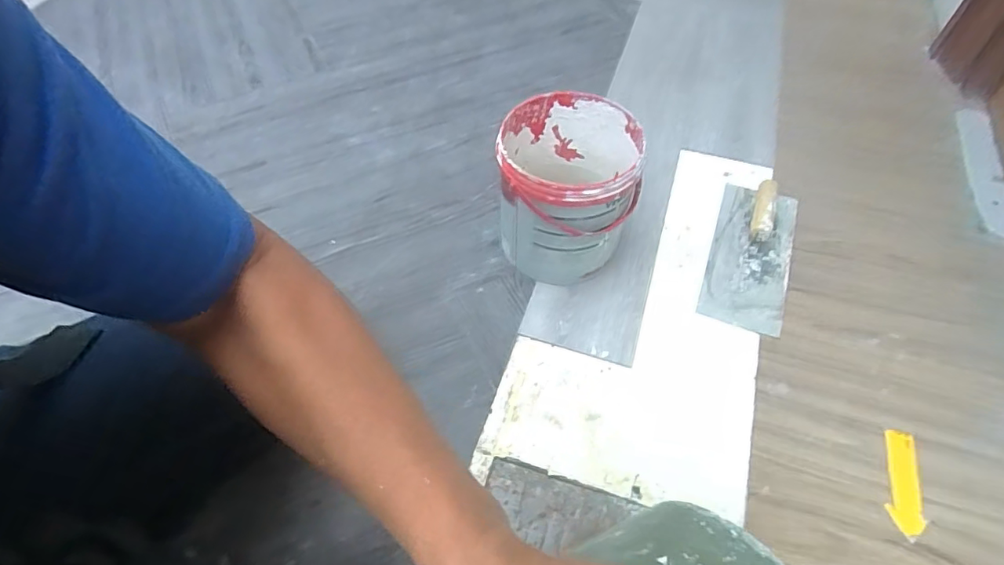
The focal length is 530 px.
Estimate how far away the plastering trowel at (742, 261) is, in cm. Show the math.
Edges: (778, 195), (750, 331)
Real size ≈ 19.7 cm
Apparent size = √((778 − 750)² + (331 − 195)²) = 139 px
Distance from the camera = focal length × real size / apparent size = 530 × 19.7 / 139 = 75.1 cm
